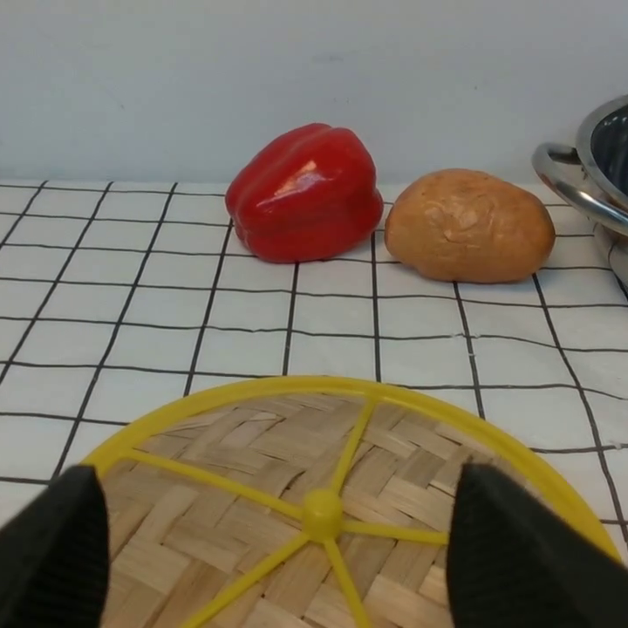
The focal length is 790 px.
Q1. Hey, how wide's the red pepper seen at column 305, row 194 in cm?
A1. Roughly 9 cm.

